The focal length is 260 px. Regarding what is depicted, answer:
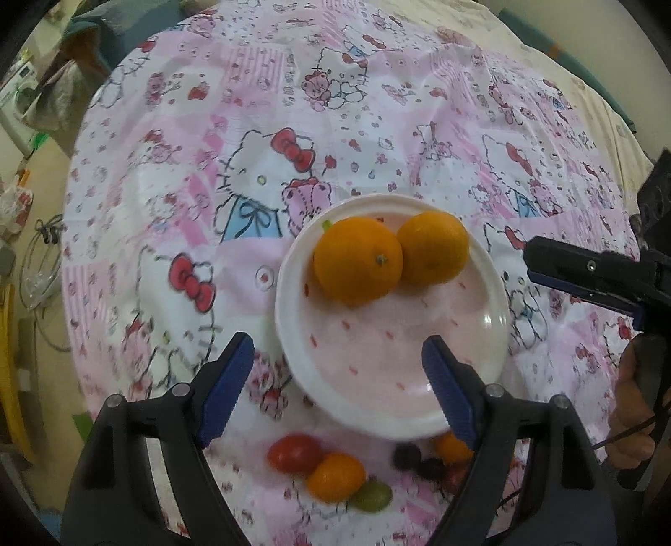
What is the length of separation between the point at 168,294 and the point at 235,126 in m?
0.193

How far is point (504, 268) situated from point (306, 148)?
0.766ft

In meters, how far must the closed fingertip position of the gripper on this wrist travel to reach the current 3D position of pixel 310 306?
0.061

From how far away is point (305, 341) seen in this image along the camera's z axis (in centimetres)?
17.1

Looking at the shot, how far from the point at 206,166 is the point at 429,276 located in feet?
0.723

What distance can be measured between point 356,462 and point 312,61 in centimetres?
45.5

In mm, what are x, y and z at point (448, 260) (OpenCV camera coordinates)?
(83, -7, 181)

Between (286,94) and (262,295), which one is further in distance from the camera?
(286,94)

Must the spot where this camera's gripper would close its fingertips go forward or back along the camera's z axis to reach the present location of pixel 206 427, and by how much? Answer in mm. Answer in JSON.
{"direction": "back", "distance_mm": 71}

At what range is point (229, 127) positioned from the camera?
0.235 m

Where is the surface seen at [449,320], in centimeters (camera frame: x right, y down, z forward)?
(10.0, 4.5, 21.2)

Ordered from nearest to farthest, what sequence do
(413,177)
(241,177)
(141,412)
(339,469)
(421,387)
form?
(141,412) < (339,469) < (421,387) < (241,177) < (413,177)

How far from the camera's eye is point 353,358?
18.6 centimetres

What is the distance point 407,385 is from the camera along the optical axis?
18.3cm

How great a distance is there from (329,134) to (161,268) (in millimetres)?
202

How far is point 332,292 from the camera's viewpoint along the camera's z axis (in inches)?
7.09

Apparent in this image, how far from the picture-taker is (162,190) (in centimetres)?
17.9

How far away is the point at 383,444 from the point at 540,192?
366mm

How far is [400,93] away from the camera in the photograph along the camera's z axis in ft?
0.943

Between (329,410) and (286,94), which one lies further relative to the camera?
(286,94)

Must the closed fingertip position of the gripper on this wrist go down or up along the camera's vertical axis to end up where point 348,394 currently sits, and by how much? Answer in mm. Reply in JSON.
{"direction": "down", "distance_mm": 51}

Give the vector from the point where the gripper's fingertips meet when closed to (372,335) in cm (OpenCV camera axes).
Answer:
(2.8, 1.6, 6.7)

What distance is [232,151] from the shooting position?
22.3 cm

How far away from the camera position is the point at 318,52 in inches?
10.99

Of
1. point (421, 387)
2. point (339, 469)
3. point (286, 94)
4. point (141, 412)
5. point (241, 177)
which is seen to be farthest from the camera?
point (286, 94)

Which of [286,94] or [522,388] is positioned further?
[286,94]

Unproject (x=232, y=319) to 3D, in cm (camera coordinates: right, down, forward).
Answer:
(-7.5, 3.5, 17.3)
